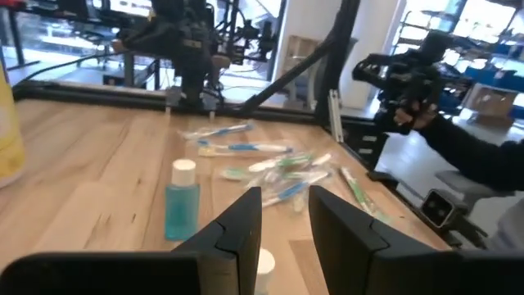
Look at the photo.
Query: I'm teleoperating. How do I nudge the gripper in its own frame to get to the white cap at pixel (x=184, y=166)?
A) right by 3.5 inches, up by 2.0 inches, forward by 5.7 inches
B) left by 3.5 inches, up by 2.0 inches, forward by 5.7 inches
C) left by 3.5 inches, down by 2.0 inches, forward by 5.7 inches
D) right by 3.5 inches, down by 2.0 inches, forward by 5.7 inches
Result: C
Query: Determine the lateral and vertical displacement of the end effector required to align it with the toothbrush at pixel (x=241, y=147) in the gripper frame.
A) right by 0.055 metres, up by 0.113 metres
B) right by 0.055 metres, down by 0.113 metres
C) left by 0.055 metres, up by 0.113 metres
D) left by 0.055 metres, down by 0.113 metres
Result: D
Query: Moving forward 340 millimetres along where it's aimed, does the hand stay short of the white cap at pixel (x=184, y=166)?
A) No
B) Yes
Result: A
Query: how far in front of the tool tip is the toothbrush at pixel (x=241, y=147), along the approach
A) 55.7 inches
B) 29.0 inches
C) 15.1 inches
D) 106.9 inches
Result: C
